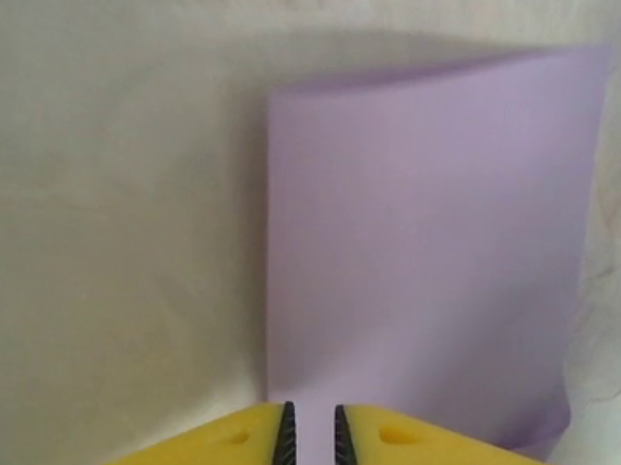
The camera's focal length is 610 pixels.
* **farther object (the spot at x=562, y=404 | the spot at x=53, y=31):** The spot at x=562, y=404.
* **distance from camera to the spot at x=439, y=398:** 14 centimeters.
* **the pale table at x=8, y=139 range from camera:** 7 centimeters.
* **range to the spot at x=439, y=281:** 12 centimeters.
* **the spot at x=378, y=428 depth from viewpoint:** 8 centimeters.
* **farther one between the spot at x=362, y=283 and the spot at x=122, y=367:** The spot at x=362, y=283.
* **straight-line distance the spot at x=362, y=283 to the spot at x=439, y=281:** 2 centimeters.
